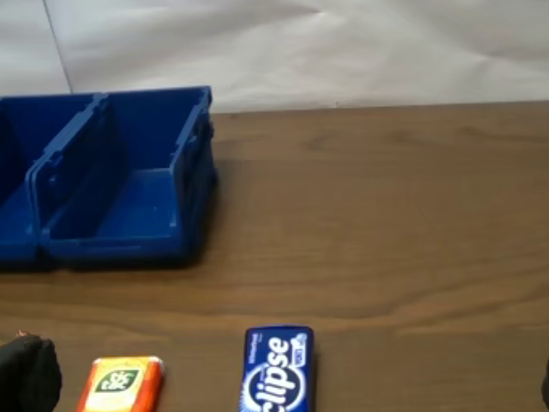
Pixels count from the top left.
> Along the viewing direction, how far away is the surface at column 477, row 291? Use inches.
About 14 inches.
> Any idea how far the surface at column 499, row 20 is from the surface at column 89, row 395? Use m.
About 0.51 metres.
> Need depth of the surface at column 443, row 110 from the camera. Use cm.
About 58 centimetres.
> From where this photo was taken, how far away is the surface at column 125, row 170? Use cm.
About 50 centimetres.
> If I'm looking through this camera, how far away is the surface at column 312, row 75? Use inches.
About 23 inches.
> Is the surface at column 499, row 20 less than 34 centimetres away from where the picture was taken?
No.
